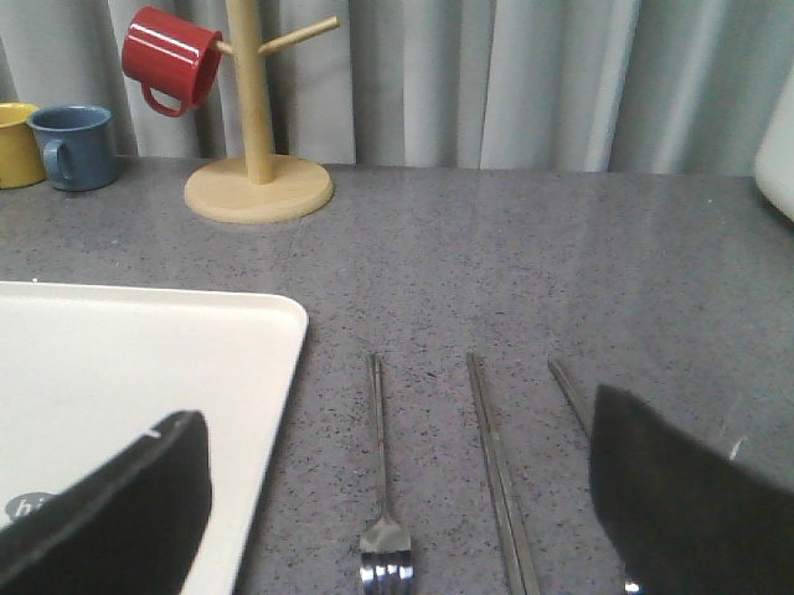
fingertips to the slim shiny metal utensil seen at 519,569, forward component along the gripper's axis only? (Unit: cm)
Approx. 12.7 centimetres.
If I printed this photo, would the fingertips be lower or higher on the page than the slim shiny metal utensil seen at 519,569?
The fingertips are higher in the photo.
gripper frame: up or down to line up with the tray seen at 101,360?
Move down.
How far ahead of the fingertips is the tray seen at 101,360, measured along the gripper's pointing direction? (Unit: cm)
That'd be 26.0 centimetres.
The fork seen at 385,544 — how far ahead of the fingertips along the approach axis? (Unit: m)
Roughly 0.134 metres ahead of the tips.
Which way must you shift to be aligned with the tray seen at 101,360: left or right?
That's left.
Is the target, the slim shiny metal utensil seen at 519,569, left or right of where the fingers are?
Right!
